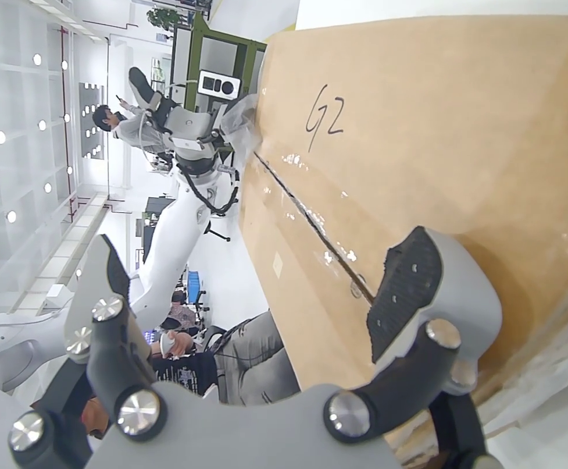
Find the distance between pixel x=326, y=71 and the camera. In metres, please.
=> 0.17 metres.
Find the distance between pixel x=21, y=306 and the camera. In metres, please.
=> 4.76 metres.
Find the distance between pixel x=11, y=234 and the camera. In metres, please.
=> 4.52 metres.
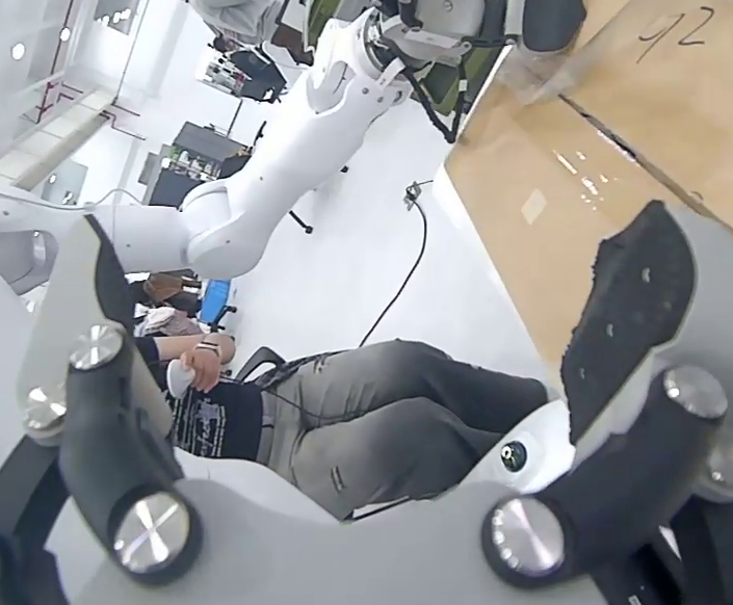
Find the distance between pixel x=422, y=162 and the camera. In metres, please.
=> 2.38 metres.
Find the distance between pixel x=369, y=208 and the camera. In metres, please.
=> 2.81 metres.
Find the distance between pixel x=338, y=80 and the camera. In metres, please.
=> 0.46 metres.
